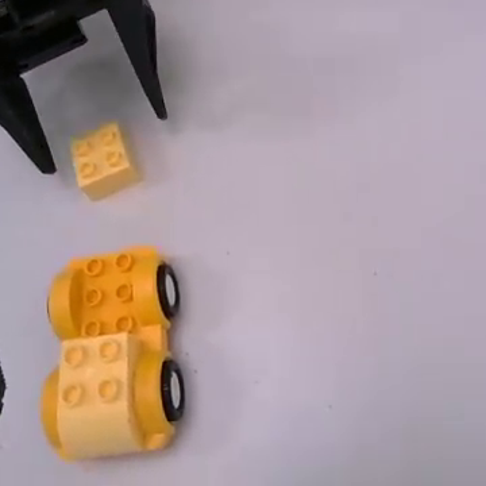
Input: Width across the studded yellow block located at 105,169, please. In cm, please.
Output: Roughly 3.2 centimetres.
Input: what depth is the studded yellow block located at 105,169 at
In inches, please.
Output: It's roughly 12.1 inches from the lens.
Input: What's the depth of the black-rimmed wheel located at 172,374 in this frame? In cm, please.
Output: 24.3 centimetres or so.
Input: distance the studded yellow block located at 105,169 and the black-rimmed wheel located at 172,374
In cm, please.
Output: roughly 12.3 centimetres
